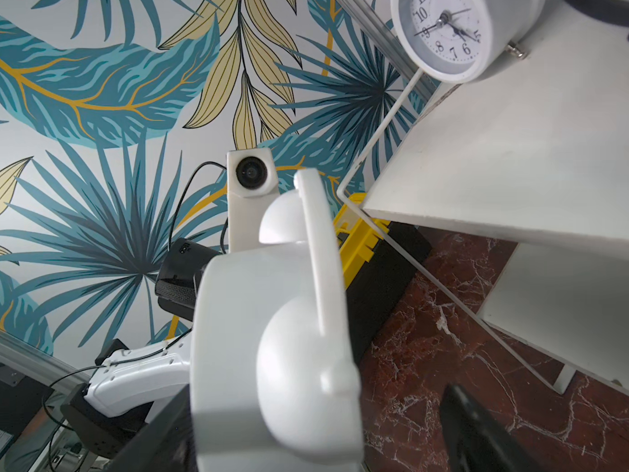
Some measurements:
With 14 inches more along my pointing direction, would I still be short of the white clock at x=461, y=11? Answer: No
With depth held fixed, what translation aligns the gripper with the white clock at x=461, y=11? Answer: Right: 3.4 inches and up: 4.5 inches
